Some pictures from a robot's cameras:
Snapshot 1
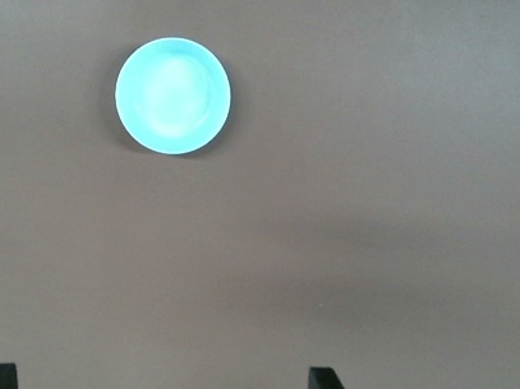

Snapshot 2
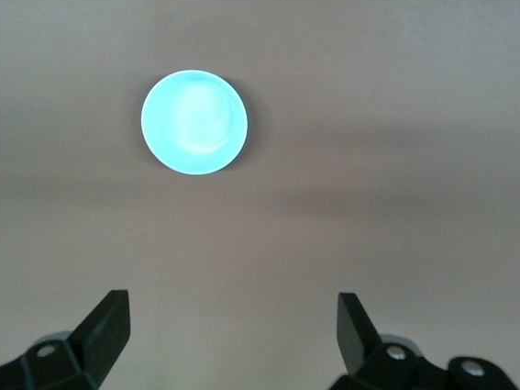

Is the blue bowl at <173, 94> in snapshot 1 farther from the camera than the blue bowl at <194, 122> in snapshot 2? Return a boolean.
true

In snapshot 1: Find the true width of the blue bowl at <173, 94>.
about 0.121m

